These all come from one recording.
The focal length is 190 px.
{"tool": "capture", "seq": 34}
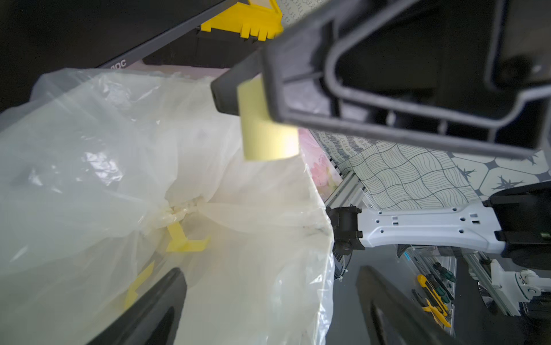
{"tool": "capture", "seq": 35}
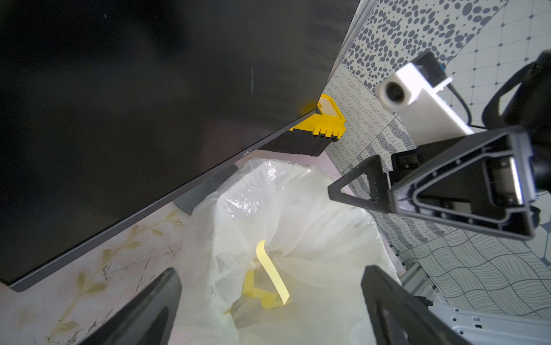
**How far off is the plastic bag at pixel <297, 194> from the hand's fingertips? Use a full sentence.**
The plastic bag at pixel <297, 194> sits 20.2 centimeters from the gripper's fingertips.

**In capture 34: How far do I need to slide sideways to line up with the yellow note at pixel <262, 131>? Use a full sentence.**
To line the gripper up with the yellow note at pixel <262, 131>, it needs to move 0.3 centimeters to the left.

